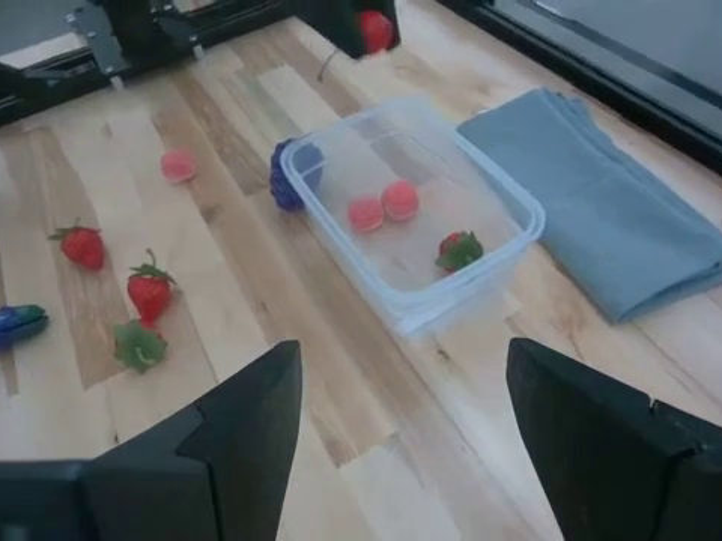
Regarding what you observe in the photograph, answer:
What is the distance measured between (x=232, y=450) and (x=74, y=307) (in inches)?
15.94

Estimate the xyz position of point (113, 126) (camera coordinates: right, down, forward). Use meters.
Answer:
(-0.280, -0.162, 0.550)

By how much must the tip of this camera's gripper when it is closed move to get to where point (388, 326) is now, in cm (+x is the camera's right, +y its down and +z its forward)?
(1.0, 2.3, 25.6)

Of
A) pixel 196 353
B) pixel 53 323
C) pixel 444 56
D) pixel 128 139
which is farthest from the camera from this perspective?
pixel 444 56

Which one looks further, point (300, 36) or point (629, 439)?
point (300, 36)

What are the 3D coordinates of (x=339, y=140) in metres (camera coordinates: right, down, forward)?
(-0.017, -0.101, 0.382)

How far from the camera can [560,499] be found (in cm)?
8.4

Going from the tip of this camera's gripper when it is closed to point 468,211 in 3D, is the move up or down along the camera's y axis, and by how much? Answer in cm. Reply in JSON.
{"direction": "up", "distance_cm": 7.1}

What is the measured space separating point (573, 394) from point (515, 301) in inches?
11.84

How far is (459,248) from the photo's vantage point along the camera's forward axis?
1.189 ft

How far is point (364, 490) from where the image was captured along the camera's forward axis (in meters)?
0.30

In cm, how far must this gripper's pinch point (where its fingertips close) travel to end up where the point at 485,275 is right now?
19.6

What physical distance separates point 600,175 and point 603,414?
1.306ft

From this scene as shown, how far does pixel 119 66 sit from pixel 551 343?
0.57 m

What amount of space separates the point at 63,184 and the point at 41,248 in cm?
8.6

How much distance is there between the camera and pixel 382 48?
11.53 inches

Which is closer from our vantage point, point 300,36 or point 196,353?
point 196,353

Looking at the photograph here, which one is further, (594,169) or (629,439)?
(594,169)

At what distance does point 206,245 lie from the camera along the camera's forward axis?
0.43 metres

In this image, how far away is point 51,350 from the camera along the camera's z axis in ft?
1.24

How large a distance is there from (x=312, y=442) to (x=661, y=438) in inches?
11.03

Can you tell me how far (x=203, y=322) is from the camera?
382 mm

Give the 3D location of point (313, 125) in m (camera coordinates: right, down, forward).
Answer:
(-0.050, -0.154, 0.519)

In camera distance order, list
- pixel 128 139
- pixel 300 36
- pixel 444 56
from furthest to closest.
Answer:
1. pixel 300 36
2. pixel 444 56
3. pixel 128 139

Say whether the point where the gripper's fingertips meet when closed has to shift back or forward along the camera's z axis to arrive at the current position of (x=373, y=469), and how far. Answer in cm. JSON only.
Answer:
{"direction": "forward", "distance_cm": 19.5}

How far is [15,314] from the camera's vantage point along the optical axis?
0.38m

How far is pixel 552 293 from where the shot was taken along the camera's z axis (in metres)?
0.37
